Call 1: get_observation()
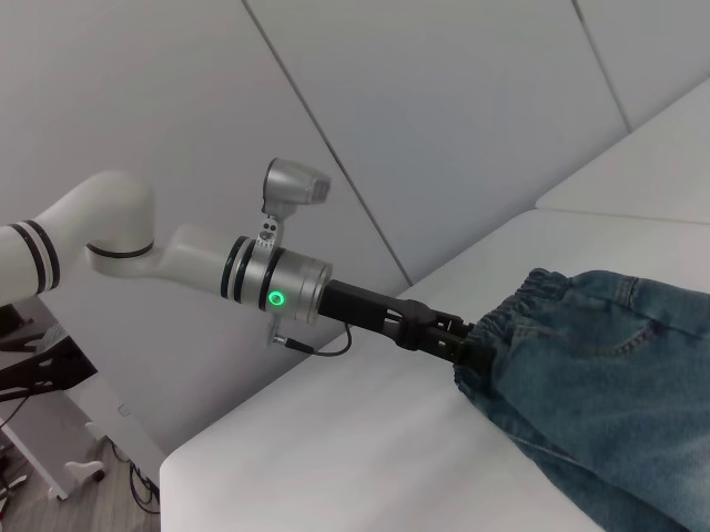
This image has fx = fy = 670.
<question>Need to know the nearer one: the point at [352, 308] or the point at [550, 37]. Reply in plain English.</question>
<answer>The closer one is the point at [352, 308].</answer>
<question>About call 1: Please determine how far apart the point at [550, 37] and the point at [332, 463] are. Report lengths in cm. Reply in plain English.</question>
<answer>About 63.2 centimeters, straight-line.</answer>
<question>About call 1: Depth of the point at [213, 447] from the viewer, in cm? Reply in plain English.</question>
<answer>About 80.0 centimeters.</answer>
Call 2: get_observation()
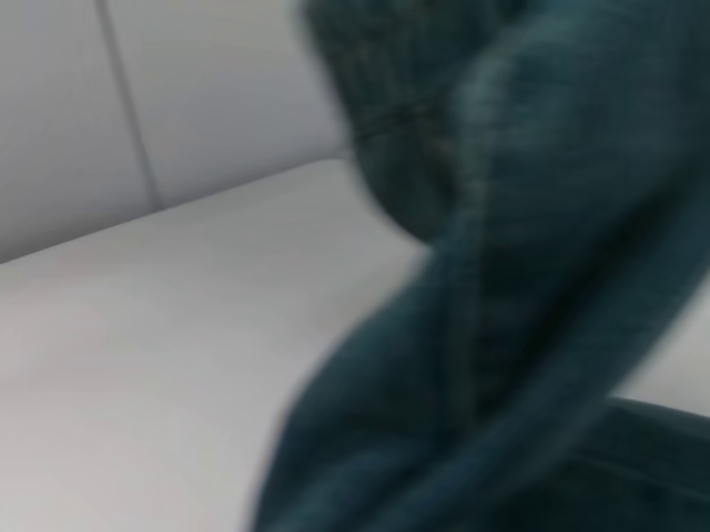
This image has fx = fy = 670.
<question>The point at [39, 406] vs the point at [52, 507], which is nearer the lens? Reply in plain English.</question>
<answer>The point at [52, 507], by the look of it.</answer>
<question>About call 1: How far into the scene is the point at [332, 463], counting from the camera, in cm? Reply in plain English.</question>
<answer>Around 61.8 centimeters.</answer>
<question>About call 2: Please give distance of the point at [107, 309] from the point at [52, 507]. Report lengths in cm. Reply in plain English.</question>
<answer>My estimate is 20.1 centimeters.</answer>
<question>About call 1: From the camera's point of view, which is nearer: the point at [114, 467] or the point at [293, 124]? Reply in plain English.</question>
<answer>Going with the point at [293, 124].</answer>
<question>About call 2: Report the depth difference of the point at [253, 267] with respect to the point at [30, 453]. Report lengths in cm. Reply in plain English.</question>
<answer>by 17.7 centimeters</answer>
